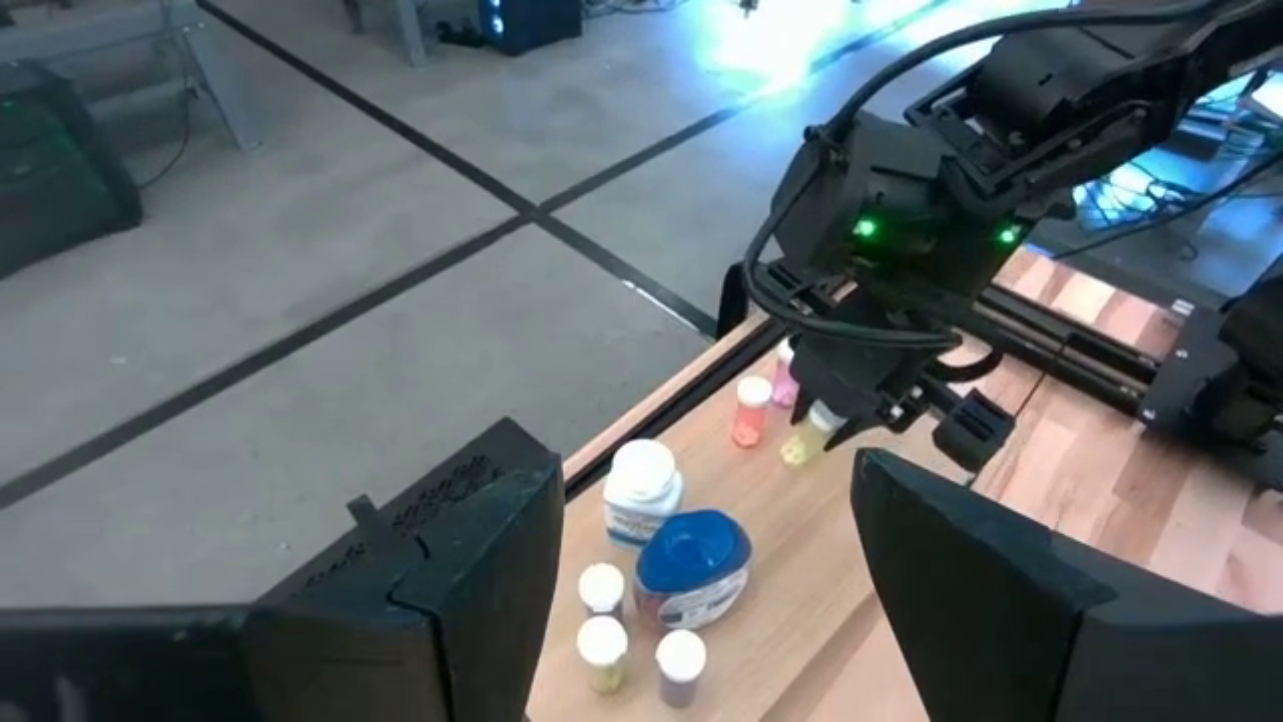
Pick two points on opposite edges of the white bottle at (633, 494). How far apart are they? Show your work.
Actual size ~ 5.1 cm
Endpoints: (604, 494), (682, 494)
Apparent size = 682 - 604 = 78 px
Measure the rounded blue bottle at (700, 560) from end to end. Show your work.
Actual size ~ 7.8 cm
Endpoints: (653, 621), (732, 520)
Apparent size = sqrt((732 - 653)**2 + (621 - 520)**2) = 128 px
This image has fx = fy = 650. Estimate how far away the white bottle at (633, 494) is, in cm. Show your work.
Depth = focal length * actual size / apparent size = 650 * 5.1 / 78 = 42.5 cm
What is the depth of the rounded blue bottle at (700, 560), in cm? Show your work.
Depth = focal length * actual size / apparent size = 650 * 7.8 / 128 = 39.6 cm
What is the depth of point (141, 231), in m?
2.236
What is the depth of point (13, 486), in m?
1.538
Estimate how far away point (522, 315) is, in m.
1.950
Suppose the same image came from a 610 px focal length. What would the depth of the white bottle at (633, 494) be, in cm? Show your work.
Depth = focal length * actual size / apparent size = 610 * 5.1 / 78 = 39.9 cm
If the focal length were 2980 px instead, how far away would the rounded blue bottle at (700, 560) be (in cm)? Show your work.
Depth = focal length * actual size / apparent size = 2980 * 7.8 / 128 = 181.6 cm
